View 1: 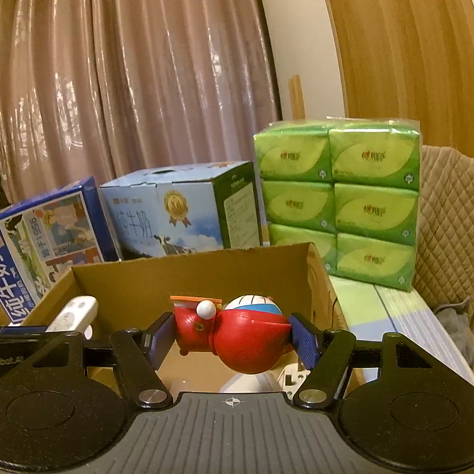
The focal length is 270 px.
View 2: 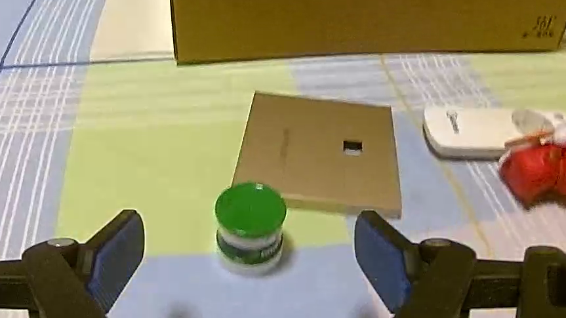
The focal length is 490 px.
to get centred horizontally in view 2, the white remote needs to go left.
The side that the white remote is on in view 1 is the left.
